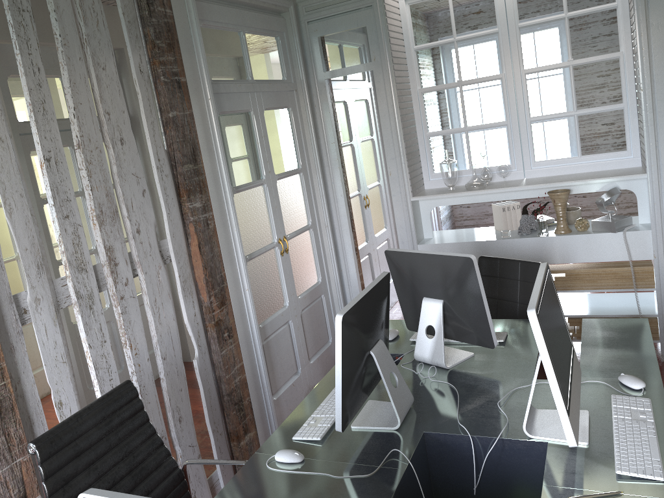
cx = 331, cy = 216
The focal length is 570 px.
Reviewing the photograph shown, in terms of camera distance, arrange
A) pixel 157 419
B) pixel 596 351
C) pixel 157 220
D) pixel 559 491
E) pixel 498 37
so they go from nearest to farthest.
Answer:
pixel 559 491 → pixel 596 351 → pixel 157 419 → pixel 498 37 → pixel 157 220

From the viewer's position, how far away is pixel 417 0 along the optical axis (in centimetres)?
413

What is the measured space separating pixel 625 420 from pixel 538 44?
278 cm

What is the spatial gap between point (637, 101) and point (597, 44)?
0.45 meters

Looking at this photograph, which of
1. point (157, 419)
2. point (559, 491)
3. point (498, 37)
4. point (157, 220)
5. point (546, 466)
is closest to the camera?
point (559, 491)

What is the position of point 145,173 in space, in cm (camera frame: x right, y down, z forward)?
(-154, -36, 474)

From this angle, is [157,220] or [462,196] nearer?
[462,196]

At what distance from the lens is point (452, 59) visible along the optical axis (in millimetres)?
4121

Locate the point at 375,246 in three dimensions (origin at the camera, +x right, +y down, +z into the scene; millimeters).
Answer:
(401, 267, 5255)

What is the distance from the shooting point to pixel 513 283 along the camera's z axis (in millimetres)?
3158

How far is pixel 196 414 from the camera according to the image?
3.98 metres

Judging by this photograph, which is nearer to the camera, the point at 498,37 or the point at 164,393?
the point at 164,393

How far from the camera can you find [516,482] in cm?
186

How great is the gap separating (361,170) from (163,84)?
8.39ft

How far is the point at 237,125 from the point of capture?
3.44 meters

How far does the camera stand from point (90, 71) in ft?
8.05

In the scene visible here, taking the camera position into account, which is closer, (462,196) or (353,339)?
(353,339)

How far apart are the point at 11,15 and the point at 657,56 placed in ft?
10.8

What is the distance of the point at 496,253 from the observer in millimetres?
3932

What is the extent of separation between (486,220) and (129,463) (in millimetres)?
6395

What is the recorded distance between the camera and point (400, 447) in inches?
74.5

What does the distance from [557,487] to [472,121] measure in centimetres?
298

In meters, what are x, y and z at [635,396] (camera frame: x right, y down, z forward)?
(1.03, 0.61, 1.96)
